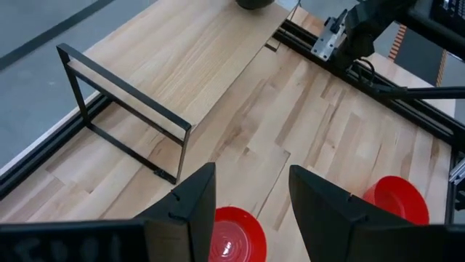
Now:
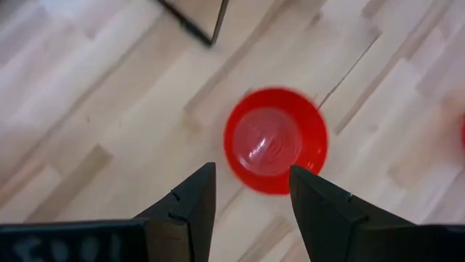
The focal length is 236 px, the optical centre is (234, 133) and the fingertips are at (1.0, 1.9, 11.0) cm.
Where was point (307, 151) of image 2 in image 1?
[255, 250]
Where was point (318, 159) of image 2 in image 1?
[262, 256]
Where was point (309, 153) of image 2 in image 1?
[257, 252]
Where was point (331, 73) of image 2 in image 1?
[263, 187]
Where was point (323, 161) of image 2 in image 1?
[265, 257]
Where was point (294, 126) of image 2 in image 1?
[244, 232]
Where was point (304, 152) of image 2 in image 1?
[253, 251]
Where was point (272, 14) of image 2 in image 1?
[215, 153]
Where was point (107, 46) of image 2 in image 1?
[103, 195]
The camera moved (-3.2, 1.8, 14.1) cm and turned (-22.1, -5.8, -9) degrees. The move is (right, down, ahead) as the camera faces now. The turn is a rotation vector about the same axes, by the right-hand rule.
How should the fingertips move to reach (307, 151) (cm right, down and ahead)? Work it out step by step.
Same point in image 1: (255, 250)
Lens distortion: small
Without the rotation = (255, 250) rotated by (22.1, 5.8, 9) degrees = (266, 155)
Shift in x = 266 - 307 = -41 px
Pixels from centre = 266 - 234 = 32 px
Depth = (focal length · move right - pixels from centre · move ahead) / shift = (236 · (-3.2) - 32 · 14.1) / (-41) = (-755.2 - 451.2) / (-41) = -1206.4 / (-41) = 29.4 cm
Right of the camera = (x - centre x) · depth / focal length = (307 - 234) · 29.4 / 236 = 9.1 cm
Down from the camera = (y - centre y) · depth / focal length = (151 - 133) · 29.4 / 236 = 2.2 cm
Offset = (right, down, depth) - fingertips = (9.1, 2.2, 29.4) - (1.0, 1.9, 11.0) = (8.1, 0.3, 18.4) cm
Between the fingers? no
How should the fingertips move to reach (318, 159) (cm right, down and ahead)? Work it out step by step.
Same point in image 1: (262, 256)
Lens distortion: small
Without the rotation = (262, 256) rotated by (22.1, 5.8, 9) degrees = (271, 161)
Shift in x = 271 - 318 = -47 px
Pixels from centre = 271 - 234 = 37 px
Depth = (focal length · move right - pixels from centre · move ahead) / shift = (236 · (-3.2) - 37 · 14.1) / (-47) = (-755.2 - 521.7) / (-47) = -1276.9 / (-47) = 27.2 cm
Right of the camera = (x - centre x) · depth / focal length = (318 - 234) · 27.2 / 236 = 9.7 cm
Down from the camera = (y - centre y) · depth / focal length = (159 - 133) · 27.2 / 236 = 3.0 cm
Offset = (right, down, depth) - fingertips = (9.7, 3.0, 27.2) - (1.0, 1.9, 11.0) = (8.7, 1.1, 16.2) cm
Between the fingers? no
